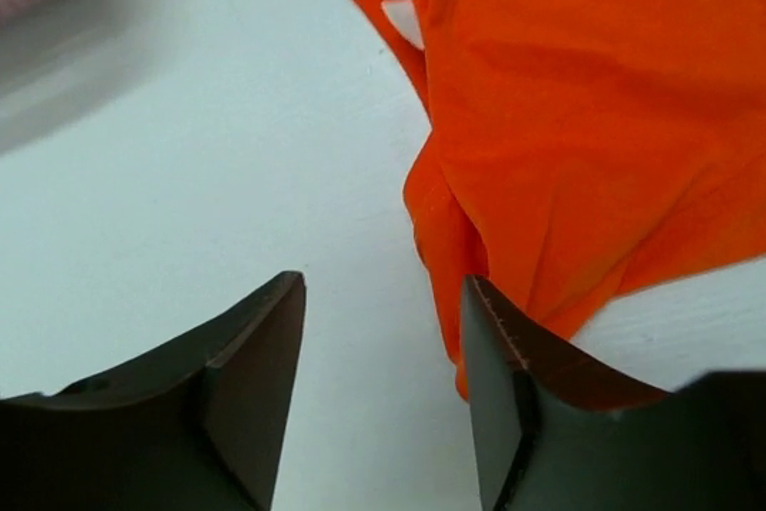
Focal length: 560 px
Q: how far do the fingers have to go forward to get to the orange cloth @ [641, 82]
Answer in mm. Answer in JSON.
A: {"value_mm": 115}
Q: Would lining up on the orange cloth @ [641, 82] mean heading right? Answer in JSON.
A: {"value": true}
